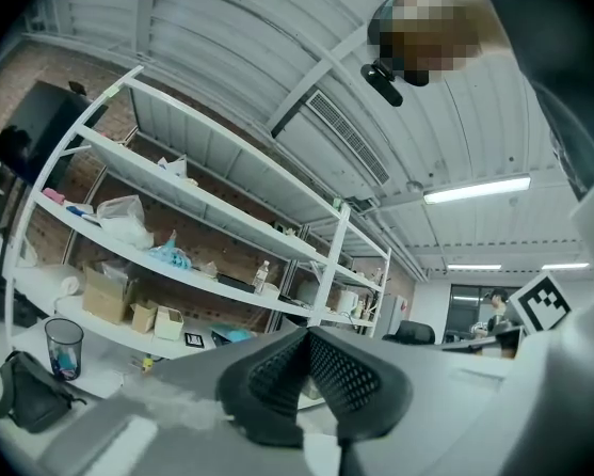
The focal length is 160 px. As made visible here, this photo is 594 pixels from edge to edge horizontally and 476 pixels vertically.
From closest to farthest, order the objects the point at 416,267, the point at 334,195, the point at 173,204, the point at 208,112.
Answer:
the point at 173,204, the point at 208,112, the point at 334,195, the point at 416,267

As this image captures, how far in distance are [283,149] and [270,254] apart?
3.732ft

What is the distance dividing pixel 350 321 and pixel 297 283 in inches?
27.04

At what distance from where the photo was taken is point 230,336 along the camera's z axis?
0.85 metres

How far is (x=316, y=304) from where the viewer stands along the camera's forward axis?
1118 mm

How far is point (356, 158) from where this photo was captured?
5.063ft

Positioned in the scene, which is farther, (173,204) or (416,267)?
(416,267)

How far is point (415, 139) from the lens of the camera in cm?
127.1

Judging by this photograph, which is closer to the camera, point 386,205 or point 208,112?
point 208,112

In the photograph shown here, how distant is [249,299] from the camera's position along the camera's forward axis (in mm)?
853

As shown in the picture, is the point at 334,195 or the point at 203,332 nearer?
the point at 203,332

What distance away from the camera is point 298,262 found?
170.0cm

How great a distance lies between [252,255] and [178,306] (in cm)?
79.7

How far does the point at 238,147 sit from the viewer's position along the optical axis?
0.94 metres

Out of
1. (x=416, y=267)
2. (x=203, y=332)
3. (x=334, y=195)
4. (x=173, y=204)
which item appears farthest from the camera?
(x=416, y=267)

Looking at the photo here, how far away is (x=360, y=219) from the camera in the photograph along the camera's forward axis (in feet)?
7.75

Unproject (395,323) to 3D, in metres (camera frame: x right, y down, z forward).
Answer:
(1.458, 1.275, 1.974)

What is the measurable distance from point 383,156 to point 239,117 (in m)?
1.64

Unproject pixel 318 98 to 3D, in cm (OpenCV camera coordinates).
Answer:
(17.5, -120.7, 113.6)

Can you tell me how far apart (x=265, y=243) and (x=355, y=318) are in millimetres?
1192

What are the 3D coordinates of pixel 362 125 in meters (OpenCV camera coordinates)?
(0.668, -1.183, 1.414)

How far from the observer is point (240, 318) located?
54.13 inches

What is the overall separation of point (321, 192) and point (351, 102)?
110.3cm
